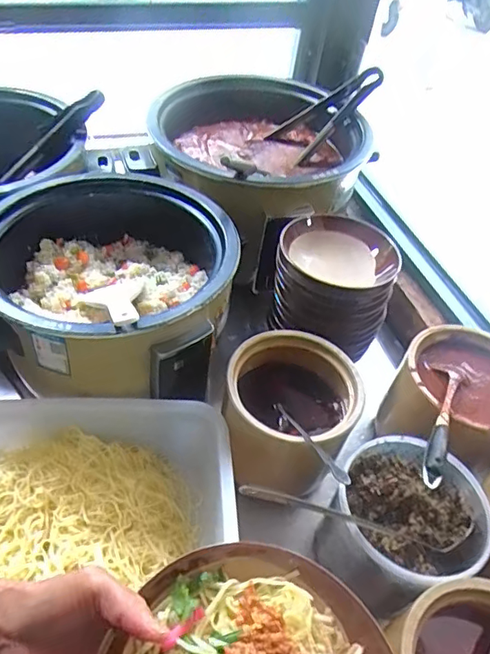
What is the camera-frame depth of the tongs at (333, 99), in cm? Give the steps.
Edges: (264, 140), (382, 72)
True size parallel to the image plane ≈ 25.2 cm
Size in the image = √((382 - 264)² + (140 - 72)²) = 136 px
Focal length ≈ 520 px
Depth = focal length × true size / size in the image = 520 × 25.2 / 136 = 96.4 cm
